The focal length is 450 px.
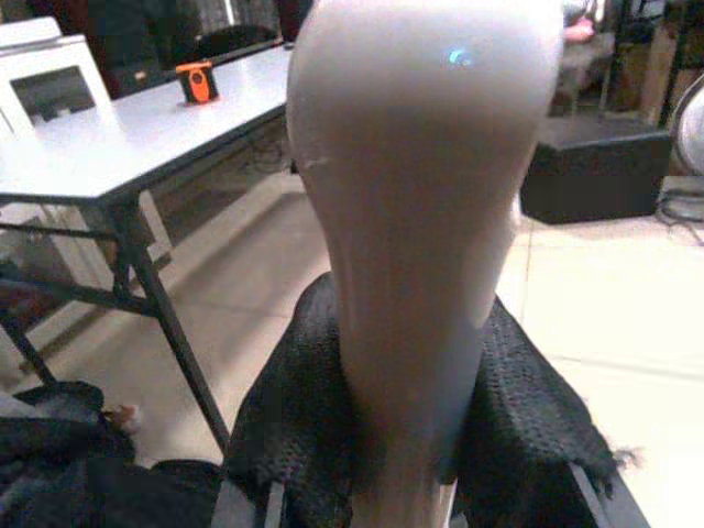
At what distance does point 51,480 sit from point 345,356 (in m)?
0.92

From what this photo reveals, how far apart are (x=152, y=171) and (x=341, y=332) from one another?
62.4 cm

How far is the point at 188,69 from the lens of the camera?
3.117 feet

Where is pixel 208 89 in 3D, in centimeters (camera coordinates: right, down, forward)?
(-31.8, -38.0, 96.7)

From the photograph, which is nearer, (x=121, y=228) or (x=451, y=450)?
(x=451, y=450)

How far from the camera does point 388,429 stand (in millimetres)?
63

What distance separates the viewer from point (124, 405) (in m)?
1.05

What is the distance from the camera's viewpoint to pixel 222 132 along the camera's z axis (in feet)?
2.36

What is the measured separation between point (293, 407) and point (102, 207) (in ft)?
1.92

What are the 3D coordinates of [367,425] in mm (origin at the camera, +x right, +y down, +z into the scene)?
(2, 23, 65)

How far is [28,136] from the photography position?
93.9 centimetres

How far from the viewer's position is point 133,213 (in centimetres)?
63.1

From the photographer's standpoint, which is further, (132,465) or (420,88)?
(132,465)

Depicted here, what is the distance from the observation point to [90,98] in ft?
4.56

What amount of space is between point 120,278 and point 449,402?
81.5 cm

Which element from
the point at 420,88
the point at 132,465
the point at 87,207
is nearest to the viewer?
the point at 420,88

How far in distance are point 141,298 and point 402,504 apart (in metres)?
0.76

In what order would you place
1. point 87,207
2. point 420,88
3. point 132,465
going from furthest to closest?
point 132,465, point 87,207, point 420,88

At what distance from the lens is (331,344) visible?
6.7 cm

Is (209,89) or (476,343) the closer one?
(476,343)

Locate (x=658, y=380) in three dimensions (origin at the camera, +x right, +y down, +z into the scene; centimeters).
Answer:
(64.2, 24.1, 95.9)

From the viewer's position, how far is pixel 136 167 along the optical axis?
62.2 cm

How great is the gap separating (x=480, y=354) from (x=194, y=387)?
83.3cm
